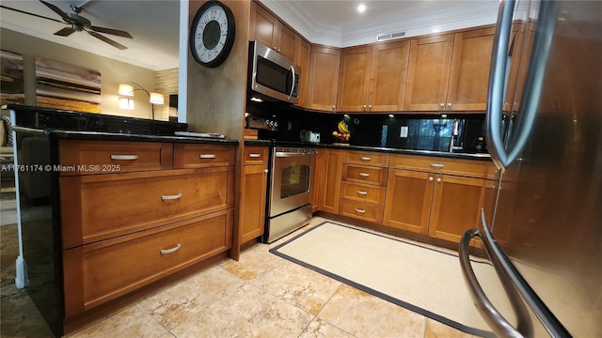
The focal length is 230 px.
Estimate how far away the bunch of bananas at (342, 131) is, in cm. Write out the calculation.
Endpoints: (342, 120), (342, 142)
Actual size ≈ 28.5 cm
Apparent size = 142 - 120 = 22 px
Distance = focal length * actual size / apparent size = 230 * 28.5 / 22 = 298.0 cm
